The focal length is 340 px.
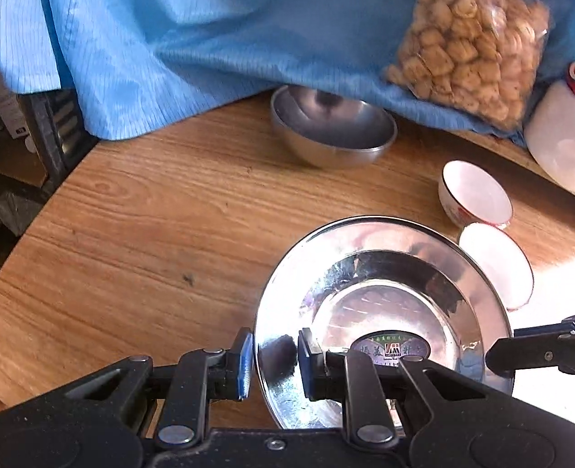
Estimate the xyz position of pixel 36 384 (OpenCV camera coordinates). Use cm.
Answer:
(-16.3, 9.6, 16.1)

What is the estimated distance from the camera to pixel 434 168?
1.197 ft

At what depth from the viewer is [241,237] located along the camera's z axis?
0.860 ft

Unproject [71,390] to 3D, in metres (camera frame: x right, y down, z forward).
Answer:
(-0.052, 0.037, 0.064)

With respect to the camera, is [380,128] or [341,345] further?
[380,128]

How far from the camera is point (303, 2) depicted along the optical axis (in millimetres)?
321

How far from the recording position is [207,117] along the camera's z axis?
35.8 centimetres

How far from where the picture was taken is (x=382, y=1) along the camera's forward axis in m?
0.306

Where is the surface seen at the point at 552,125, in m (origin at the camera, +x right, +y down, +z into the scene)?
(0.287, -0.122, 0.269)

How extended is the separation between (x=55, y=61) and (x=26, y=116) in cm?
6.1

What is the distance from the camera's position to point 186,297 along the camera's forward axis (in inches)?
8.78

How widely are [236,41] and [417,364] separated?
360mm

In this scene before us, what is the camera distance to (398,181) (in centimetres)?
33.7

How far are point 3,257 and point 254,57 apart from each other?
0.796m

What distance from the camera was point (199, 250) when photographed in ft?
0.816

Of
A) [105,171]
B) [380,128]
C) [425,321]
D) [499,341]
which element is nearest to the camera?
[499,341]

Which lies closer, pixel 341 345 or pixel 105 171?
pixel 341 345

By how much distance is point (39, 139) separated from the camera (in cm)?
25.3

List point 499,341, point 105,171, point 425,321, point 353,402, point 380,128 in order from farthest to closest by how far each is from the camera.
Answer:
point 380,128 > point 105,171 > point 425,321 > point 499,341 > point 353,402

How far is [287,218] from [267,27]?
9.02 inches

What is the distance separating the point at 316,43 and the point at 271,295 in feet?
1.000

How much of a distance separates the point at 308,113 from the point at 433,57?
14.3 cm
